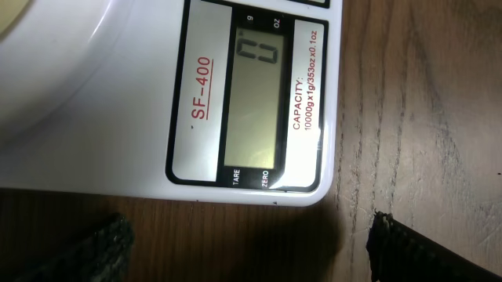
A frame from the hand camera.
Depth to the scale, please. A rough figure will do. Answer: Close to 4 in.
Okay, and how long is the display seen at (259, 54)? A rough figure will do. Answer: About 2 in.
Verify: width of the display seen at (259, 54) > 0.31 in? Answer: yes
